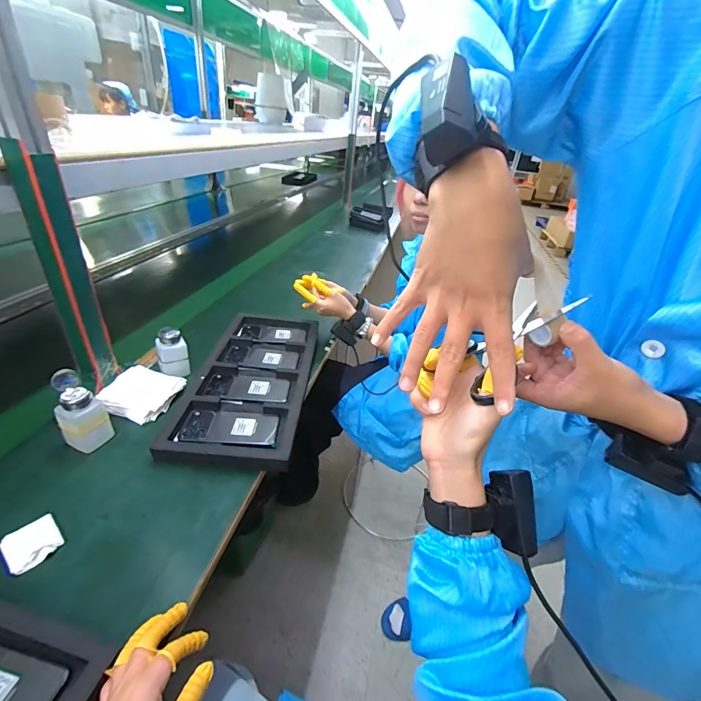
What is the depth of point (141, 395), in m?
0.70
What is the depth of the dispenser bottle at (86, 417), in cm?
59.2
